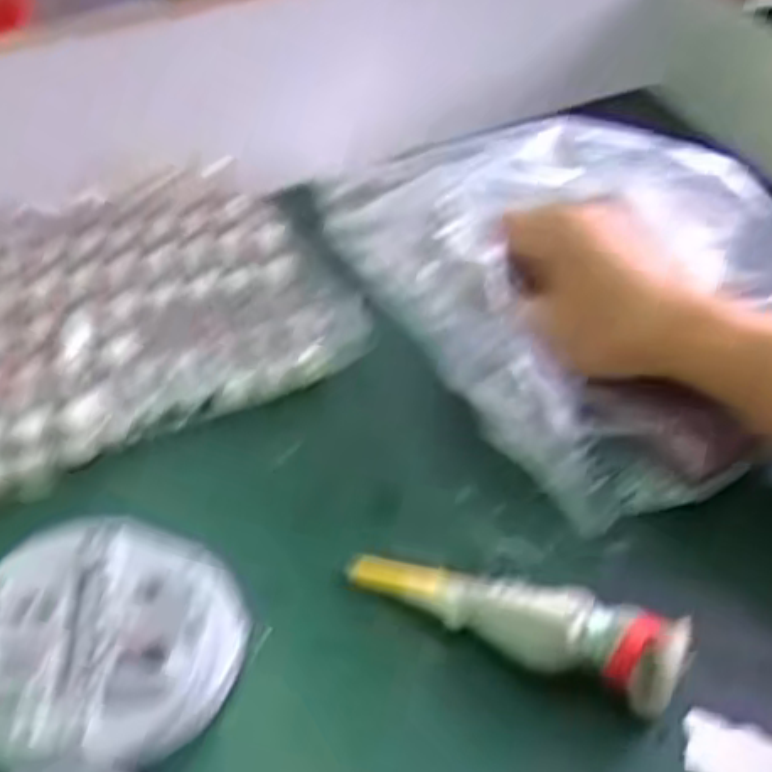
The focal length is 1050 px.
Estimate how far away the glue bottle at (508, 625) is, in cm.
45.1
